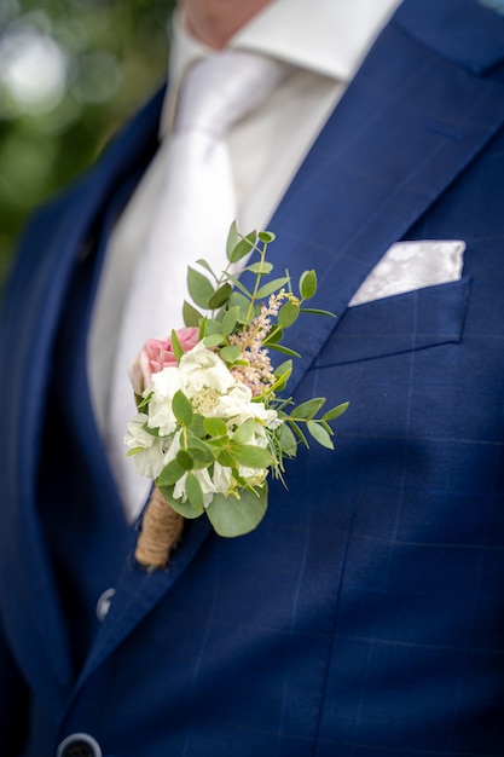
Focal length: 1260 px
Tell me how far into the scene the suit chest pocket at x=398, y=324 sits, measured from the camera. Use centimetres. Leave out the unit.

64.6

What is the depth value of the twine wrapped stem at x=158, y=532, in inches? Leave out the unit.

24.7

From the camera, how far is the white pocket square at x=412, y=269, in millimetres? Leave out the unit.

657

